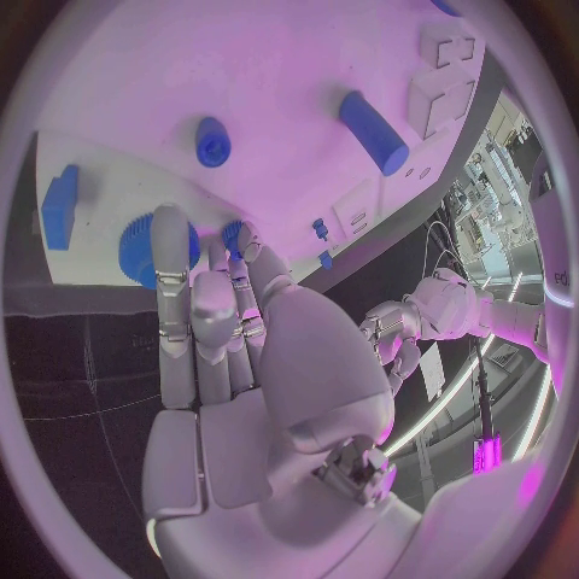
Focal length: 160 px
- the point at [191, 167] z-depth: 7.0 centimetres
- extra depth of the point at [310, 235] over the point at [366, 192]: 4.4 centimetres
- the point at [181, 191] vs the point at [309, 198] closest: The point at [181, 191]
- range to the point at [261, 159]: 8.3 centimetres
